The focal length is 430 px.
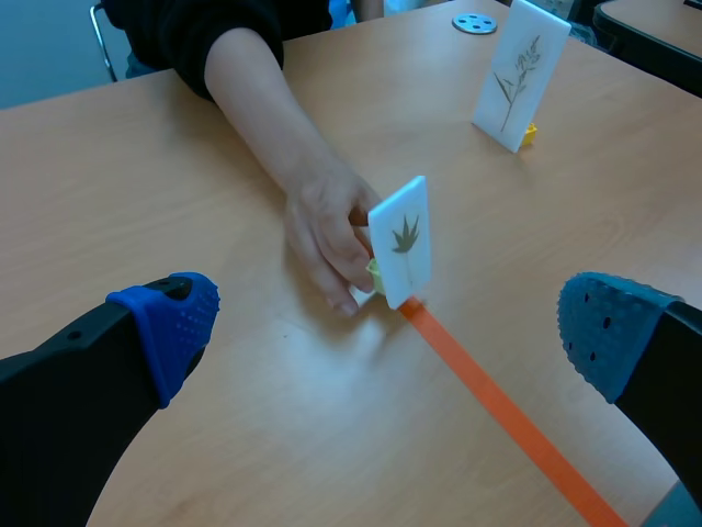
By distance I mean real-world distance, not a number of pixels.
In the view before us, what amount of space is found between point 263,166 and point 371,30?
0.403 metres

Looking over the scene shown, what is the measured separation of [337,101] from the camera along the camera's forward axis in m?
0.550

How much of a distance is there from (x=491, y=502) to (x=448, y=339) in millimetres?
119

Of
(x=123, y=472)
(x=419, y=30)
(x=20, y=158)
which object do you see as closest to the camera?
(x=123, y=472)

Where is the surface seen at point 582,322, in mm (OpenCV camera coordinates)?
(54, 12, 101)

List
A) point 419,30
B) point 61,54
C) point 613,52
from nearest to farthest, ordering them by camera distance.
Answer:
1. point 419,30
2. point 613,52
3. point 61,54

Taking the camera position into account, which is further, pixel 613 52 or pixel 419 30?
pixel 613 52

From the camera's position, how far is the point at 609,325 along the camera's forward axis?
3.69 inches

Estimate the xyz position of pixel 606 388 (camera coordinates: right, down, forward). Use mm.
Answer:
(56, 26, 95)

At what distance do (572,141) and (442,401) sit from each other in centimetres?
39.3

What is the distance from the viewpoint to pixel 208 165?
461mm

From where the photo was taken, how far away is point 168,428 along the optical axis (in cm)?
29.2

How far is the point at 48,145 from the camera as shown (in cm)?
46.5

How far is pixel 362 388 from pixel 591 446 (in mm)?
166

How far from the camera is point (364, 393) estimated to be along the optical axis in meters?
0.315

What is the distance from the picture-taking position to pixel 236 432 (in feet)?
0.963

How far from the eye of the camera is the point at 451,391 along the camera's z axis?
12.59 inches

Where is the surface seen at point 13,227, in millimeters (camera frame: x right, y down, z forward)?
(-314, -41, 393)

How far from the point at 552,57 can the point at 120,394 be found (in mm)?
475

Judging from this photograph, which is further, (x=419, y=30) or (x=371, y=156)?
(x=419, y=30)

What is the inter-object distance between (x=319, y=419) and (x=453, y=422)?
9.5cm

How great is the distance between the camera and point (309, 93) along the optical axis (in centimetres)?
55.8

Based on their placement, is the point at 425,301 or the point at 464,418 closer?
the point at 464,418
